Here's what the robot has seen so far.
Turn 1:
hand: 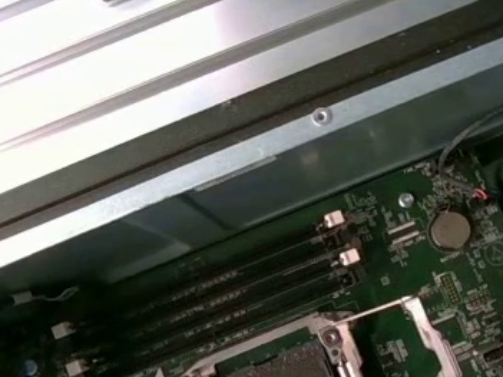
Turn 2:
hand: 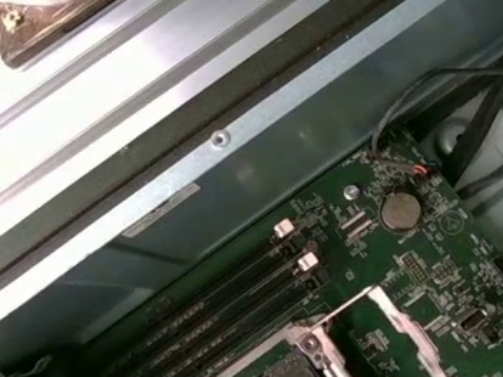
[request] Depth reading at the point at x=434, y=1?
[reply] It's roughly 157 mm from the lens.
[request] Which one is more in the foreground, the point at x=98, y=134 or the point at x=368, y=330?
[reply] That's the point at x=368, y=330.
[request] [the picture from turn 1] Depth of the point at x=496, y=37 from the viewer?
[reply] I'd say 151 mm.
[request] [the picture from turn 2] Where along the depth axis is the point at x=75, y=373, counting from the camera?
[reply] Estimated at 300 mm.
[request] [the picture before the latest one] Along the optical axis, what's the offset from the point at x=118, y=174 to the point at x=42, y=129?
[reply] It's 176 mm farther away.
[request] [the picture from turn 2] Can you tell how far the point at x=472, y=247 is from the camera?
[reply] I'd estimate 284 mm.
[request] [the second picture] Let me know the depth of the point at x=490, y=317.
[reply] 273 mm, roughly.
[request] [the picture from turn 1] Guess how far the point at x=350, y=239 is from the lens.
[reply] The point at x=350, y=239 sits about 288 mm away.
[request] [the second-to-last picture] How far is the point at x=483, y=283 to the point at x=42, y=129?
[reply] About 254 mm, straight-line.
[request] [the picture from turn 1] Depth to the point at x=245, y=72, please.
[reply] Its depth is about 323 mm.
